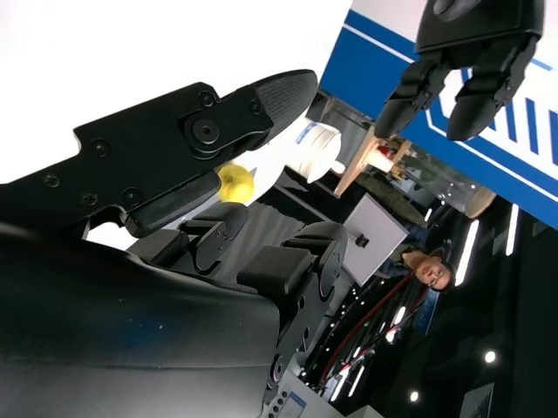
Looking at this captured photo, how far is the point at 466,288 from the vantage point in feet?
15.25

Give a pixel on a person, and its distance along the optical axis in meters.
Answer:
(431, 266), 1.942 meters

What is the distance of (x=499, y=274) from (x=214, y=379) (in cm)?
514.5

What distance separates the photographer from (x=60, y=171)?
0.220 feet

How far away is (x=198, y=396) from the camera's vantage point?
0.07 metres

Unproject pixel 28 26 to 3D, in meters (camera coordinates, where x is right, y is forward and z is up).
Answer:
(-0.143, 0.191, 0.104)

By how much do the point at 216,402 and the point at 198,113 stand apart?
66 millimetres

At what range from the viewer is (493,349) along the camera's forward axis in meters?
3.66

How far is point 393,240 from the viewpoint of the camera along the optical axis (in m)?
1.58

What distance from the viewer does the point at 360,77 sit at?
46.22 inches

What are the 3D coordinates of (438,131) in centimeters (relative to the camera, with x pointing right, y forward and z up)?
(51.7, 113.1, 26.7)

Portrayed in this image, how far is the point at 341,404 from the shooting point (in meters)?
4.96

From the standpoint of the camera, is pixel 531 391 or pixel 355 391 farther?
pixel 355 391

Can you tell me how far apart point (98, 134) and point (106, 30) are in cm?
21.0

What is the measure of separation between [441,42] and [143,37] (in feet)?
0.79

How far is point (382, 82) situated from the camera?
114.5cm

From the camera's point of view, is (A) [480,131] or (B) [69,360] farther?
(A) [480,131]

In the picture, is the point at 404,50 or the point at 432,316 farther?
the point at 432,316

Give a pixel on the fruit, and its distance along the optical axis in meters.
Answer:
(233, 180), 0.500 meters
